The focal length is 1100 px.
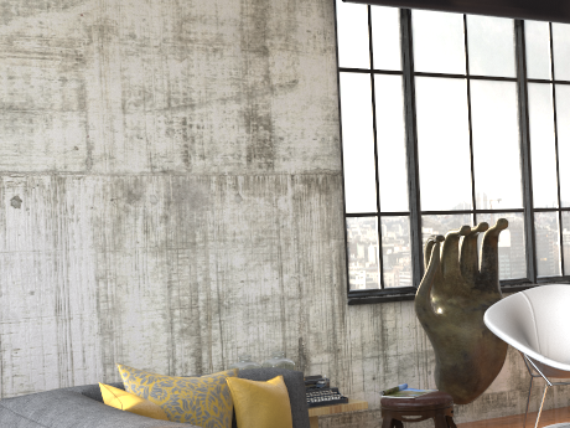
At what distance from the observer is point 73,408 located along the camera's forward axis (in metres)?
3.74

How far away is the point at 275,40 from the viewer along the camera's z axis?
7.46 metres

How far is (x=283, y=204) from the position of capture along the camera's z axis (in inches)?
292

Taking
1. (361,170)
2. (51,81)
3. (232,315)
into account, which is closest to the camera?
(51,81)

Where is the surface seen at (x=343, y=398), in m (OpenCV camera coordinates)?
(0.37, 1.16, 6.88)

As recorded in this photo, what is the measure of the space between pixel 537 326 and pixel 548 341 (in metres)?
0.12

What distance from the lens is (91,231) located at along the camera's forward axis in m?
6.75

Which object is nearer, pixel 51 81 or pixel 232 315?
pixel 51 81

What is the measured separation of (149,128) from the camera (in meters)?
6.98

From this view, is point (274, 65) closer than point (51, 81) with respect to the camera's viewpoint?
No

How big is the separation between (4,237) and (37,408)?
2.75m

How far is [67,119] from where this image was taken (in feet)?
22.0

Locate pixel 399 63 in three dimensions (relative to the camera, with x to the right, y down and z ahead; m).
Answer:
(0.85, -1.11, 8.09)

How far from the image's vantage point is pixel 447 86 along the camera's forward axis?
830cm

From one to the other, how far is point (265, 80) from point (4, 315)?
91.0 inches

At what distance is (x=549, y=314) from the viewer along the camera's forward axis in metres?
7.00

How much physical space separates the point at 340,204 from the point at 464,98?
4.84 feet

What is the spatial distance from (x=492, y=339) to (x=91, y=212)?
9.24ft

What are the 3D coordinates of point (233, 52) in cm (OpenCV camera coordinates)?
(-34, -106, 729)

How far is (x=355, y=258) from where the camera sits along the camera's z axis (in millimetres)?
7806

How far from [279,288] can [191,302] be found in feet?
2.12

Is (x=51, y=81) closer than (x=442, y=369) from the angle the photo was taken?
Yes

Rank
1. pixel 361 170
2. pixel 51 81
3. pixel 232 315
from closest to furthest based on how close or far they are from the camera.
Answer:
pixel 51 81 → pixel 232 315 → pixel 361 170
